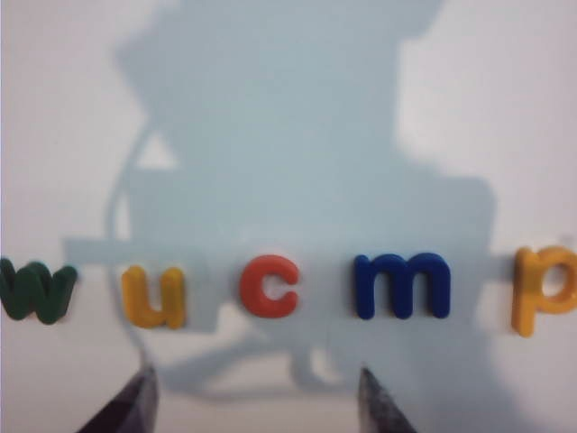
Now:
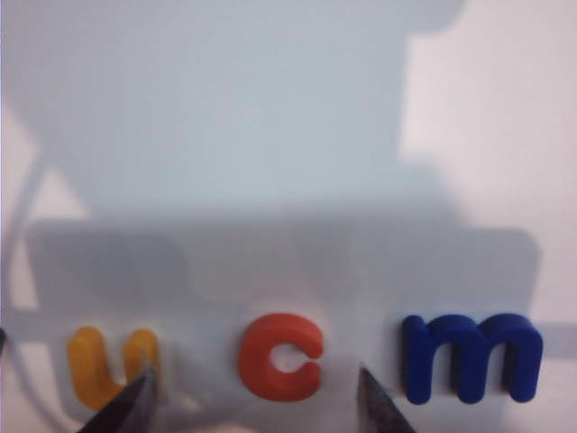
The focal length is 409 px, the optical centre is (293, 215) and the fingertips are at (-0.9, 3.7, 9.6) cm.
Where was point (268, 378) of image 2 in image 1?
[260, 301]
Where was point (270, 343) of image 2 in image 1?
[262, 275]
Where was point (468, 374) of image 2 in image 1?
[399, 297]
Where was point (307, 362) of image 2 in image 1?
[288, 290]
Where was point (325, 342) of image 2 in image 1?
[300, 274]
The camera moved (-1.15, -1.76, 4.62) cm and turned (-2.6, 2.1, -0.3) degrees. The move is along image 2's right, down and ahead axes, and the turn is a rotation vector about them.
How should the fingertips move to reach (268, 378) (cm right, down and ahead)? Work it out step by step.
Same point in image 1: (260, 301)
Lens distortion: small
Corrected for the turn = (260, 301) rotated by (2.6, -2.1, 0.3) degrees = (245, 282)
Disparity in y = 282 − 378 = -96 px
Pixels from centre = 282 − 215 = 67 px
Depth = (focal length × move down − pixels from centre × move ahead) / disparity = (409 × (-1.76) − 67 × 4.62) / (-96) = (-719.84 − 309.54) / (-96) = -1029.38 / (-96) = 10.7 cm
Right of the camera = (x − centre x) × depth / focal length = (268 − 293) × 10.7 / 409 = -0.7 cm
Down from the camera = (y − centre y) × depth / focal length = (378 − 215) × 10.7 / 409 = 4.3 cm
From the fingertips = (right, down, depth) − fingertips = (-0.7, 4.3, 10.7) − (-0.9, 3.7, 9.6) = (0.2, 0.6, 1.1) cm
Would the fingertips close on that exact spot? maybe
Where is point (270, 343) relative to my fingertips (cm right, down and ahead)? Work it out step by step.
Same point in image 1: (262, 275)
Lens distortion: small
Corrected for the turn = (262, 275) rotated by (2.6, -2.1, 0.3) degrees = (247, 256)
Disparity in y = 256 − 343 = -87 px
Pixels from centre = 256 − 215 = 41 px
Depth = (focal length × move down − pixels from centre × move ahead) / disparity = (409 × (-1.76) − 41 × 4.62) / (-87) = (-719.84 − 189.42) / (-87) = -909.26 / (-87) = 10.5 cm
Right of the camera = (x − centre x) × depth / focal length = (270 − 293) × 10.5 / 409 = -0.6 cm
Down from the camera = (y − centre y) × depth / focal length = (343 − 215) × 10.5 / 409 = 3.3 cm
From the fingertips = (right, down, depth) − fingertips = (-0.6, 3.3, 10.5) − (-0.9, 3.7, 9.6) = (0.3, -0.4, 0.9) cm
Would the fingertips close on that exact spot? maybe
